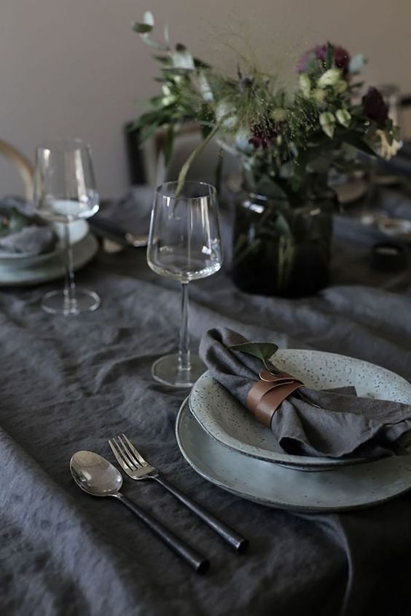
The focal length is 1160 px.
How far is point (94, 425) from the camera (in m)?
1.21
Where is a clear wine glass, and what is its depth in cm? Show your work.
Location: (184, 261)
Edges: (178, 387), (188, 181)
Size in pixels = sqrt((188 - 178)**2 + (387 - 181)**2) = 206 px
True size ~ 22.0 cm
Depth = focal length * true size / size in pixels = 1160 * 22.0 / 206 = 123.9 cm
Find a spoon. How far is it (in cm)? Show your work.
Location: (111, 486)
Edges: (73, 456), (205, 569)
Size in pixels = sqrt((205 - 73)**2 + (569 - 456)**2) = 174 px
True size ~ 16.7 cm
Depth = focal length * true size / size in pixels = 1160 * 16.7 / 174 = 111.3 cm
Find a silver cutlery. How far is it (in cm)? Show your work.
Location: (151, 472)
Edges: (108, 440), (245, 547)
Size in pixels = sqrt((245 - 108)**2 + (547 - 440)**2) = 174 px
True size ~ 16.9 cm
Depth = focal length * true size / size in pixels = 1160 * 16.9 / 174 = 112.7 cm
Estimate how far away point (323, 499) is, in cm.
106.2
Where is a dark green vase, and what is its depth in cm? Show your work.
Location: (281, 245)
Edges: (234, 234), (329, 258)
Size in pixels = sqrt((329 - 234)**2 + (258 - 234)**2) = 98 px
True size ~ 12.6 cm
Depth = focal length * true size / size in pixels = 1160 * 12.6 / 98 = 149.1 cm
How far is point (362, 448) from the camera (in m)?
1.05
